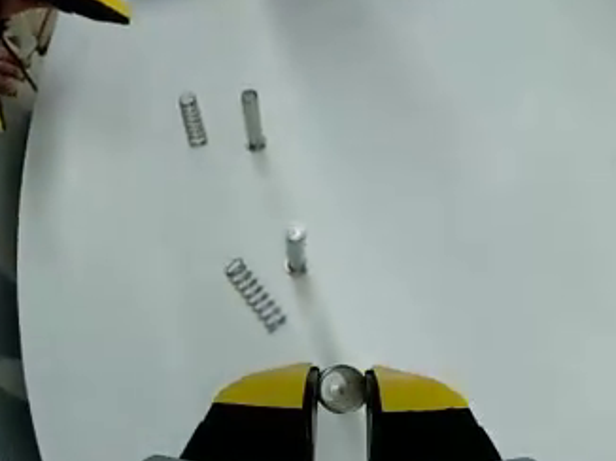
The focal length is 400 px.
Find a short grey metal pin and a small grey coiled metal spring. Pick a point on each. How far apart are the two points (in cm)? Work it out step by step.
Short grey metal pin: pixel (252, 116), depth ≈ 28.1 cm
Small grey coiled metal spring: pixel (261, 301), depth ≈ 25.7 cm
Gap across the image ≈ 12.8 cm
Depth gap = 28.1 - 25.7 = 2.4 cm
Straight-line distance = √(gap across the image² + depth gap²) = √(12.8² + 2.4²) = 13.0 cm
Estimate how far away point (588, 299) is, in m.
0.271
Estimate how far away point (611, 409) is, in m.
0.225
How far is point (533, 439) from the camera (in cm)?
21.7
